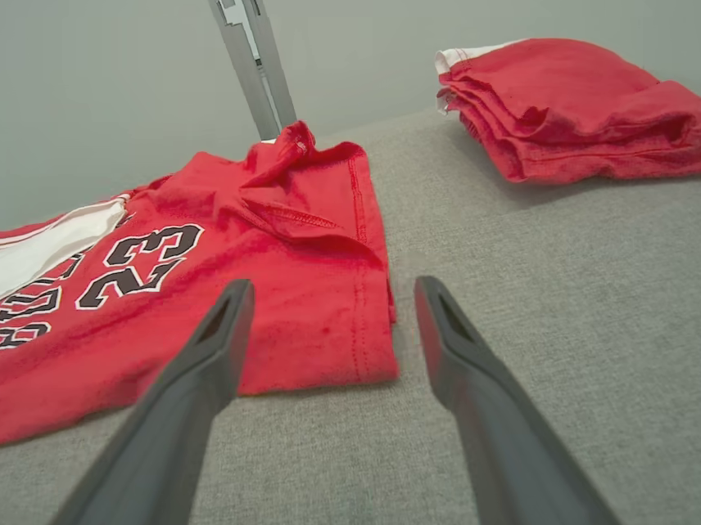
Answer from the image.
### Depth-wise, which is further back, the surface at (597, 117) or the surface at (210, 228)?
The surface at (210, 228), I'd say.

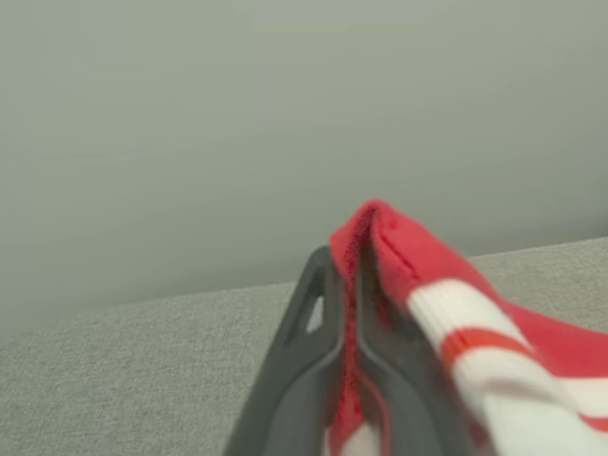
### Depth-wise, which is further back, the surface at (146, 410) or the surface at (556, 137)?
The surface at (556, 137), I'd say.

